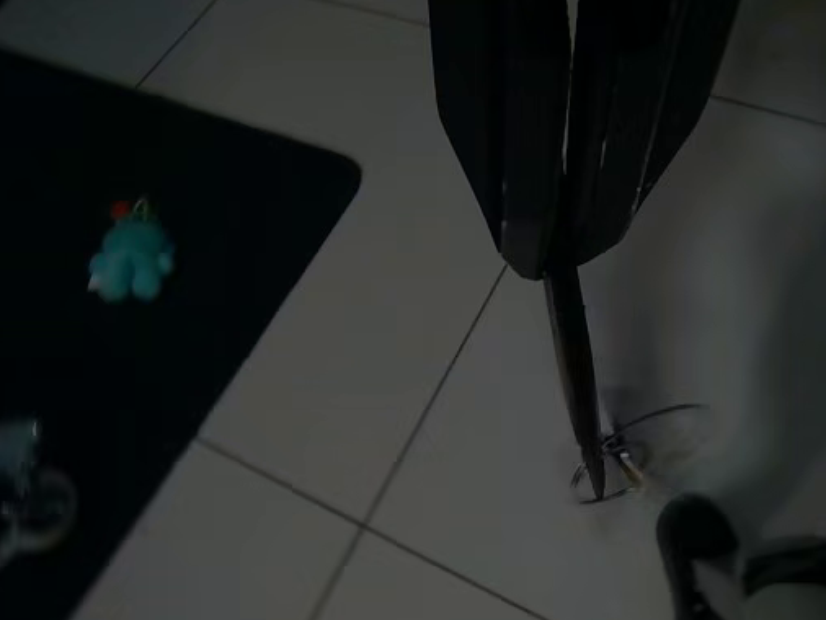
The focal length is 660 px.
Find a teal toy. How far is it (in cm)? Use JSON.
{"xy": [131, 258], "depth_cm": 77.7}
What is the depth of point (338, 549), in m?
0.643
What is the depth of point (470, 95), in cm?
7.1
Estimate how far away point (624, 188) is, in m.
0.081
